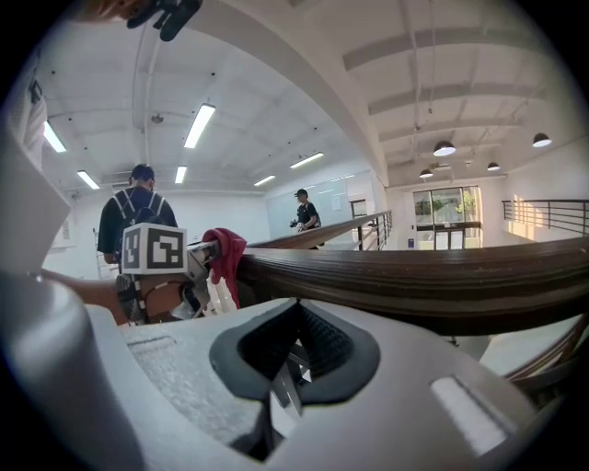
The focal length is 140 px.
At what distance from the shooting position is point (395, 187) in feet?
18.82

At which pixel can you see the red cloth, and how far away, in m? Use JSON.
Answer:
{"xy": [225, 253], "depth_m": 0.270}

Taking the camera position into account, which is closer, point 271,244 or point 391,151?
point 271,244

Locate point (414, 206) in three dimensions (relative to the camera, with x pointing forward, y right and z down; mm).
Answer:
(5544, 5560, -1287)

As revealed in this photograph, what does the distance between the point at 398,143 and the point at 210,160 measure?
6.78m

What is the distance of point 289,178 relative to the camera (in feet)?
19.41

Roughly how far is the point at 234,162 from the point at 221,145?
3.959ft

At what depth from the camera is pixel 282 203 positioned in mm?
6333

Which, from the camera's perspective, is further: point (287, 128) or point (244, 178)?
point (244, 178)

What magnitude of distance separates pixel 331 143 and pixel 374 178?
6.136 feet

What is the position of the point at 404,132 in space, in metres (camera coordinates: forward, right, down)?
(3.211, 3.345, -3.229)

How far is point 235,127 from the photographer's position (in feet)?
9.52

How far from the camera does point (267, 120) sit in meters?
2.90

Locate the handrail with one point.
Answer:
(415, 277)

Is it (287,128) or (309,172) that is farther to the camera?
(309,172)

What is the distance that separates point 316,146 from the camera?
4.39 metres

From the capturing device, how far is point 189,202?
14.719ft

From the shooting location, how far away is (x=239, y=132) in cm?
312.1

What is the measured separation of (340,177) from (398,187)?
3.39m
